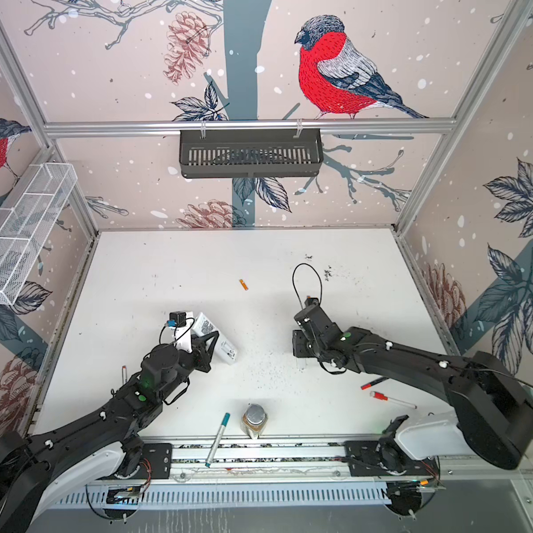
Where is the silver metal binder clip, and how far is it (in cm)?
(255, 417), 70.7 cm
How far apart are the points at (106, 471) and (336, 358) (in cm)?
49.0
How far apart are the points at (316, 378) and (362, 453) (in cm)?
19.3
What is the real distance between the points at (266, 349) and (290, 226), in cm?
54.3
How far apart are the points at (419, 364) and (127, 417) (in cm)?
50.4
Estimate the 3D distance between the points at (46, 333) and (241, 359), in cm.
60.8
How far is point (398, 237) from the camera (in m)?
1.28
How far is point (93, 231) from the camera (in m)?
1.28
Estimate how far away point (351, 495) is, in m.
0.71
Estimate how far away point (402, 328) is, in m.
0.97
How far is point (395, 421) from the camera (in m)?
0.69
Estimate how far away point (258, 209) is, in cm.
124.3
